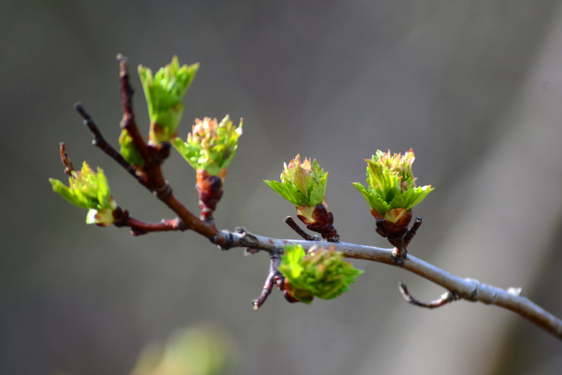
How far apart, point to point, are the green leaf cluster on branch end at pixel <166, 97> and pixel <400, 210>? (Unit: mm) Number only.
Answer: 76
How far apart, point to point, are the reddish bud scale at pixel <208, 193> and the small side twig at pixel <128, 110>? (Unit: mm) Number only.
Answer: 29
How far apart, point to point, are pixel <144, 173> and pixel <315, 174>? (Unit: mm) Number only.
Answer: 56
